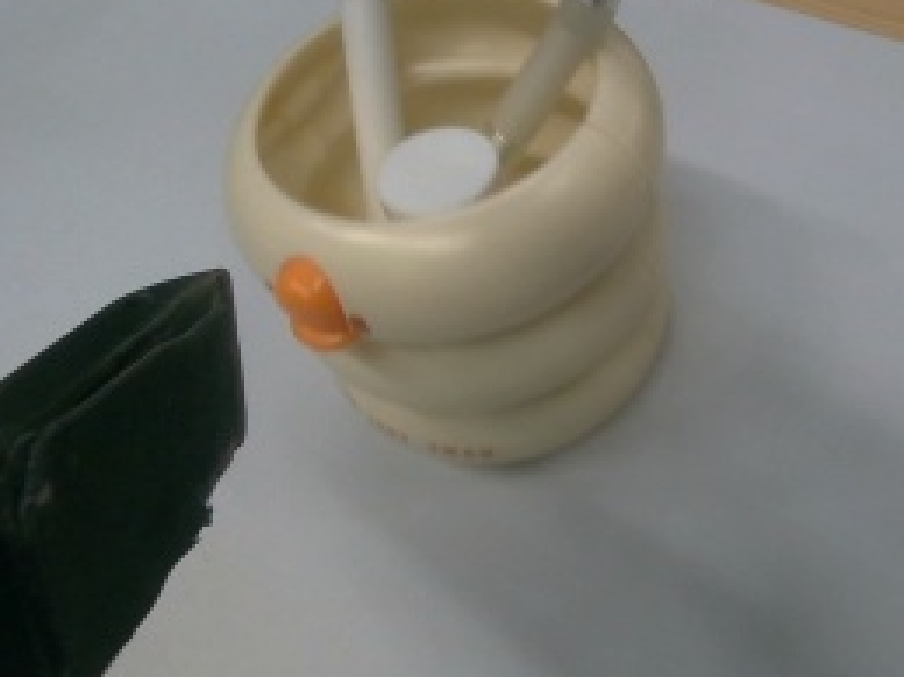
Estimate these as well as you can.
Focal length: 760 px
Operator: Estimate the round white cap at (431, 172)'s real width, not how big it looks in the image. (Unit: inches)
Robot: 0.9 in
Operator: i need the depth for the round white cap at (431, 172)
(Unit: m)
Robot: 0.152 m
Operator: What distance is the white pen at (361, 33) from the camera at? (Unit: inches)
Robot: 7.1 in
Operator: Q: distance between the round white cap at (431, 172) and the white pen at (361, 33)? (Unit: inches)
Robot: 2.0 in
